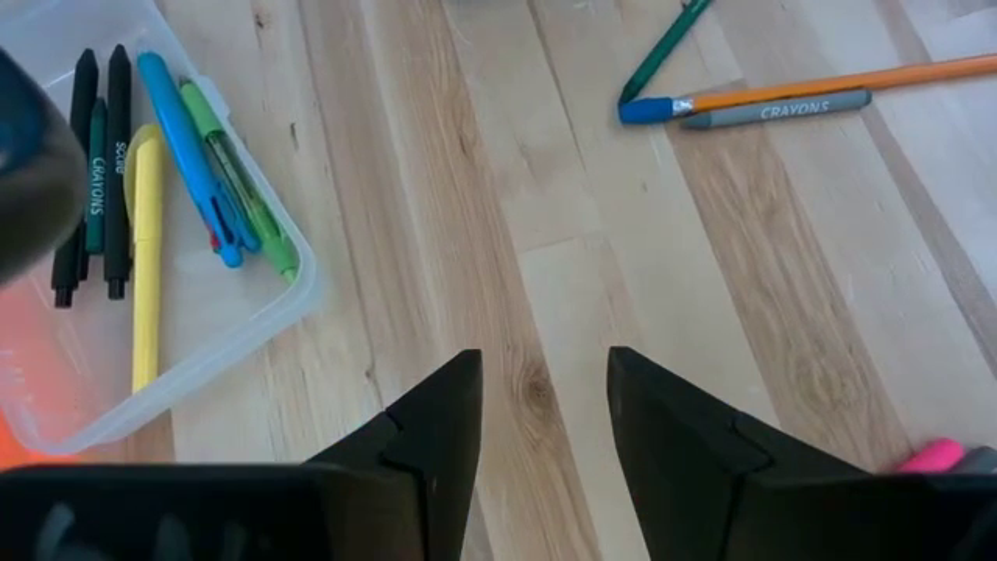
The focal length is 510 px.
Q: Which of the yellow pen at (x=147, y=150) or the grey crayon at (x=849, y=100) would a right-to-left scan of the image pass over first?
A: the grey crayon
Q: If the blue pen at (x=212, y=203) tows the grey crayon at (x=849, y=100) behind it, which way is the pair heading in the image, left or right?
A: left
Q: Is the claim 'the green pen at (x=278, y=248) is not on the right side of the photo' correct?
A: yes
